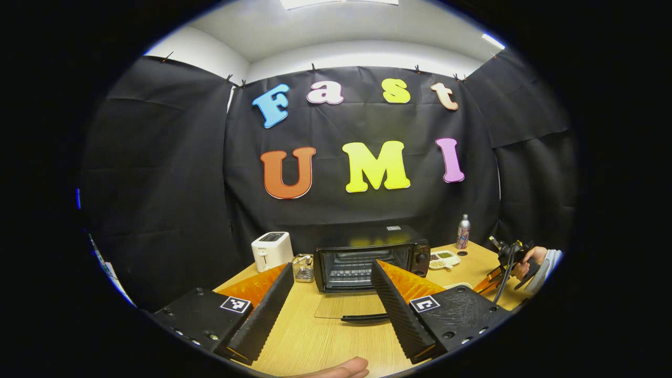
* **the electric oven at (350, 264) camera range:** 58.9 cm
* **distance camera to the surface at (376, 157):** 89.9 cm
* **lens-to-surface at (269, 159) distance:** 90.5 cm
* **estimated depth of the surface at (283, 204):** 89.7 cm
* **the surface at (207, 203) ↔ the electric oven at (350, 264) distance:** 83.6 cm
* **the surface at (277, 261) depth:** 56.3 cm
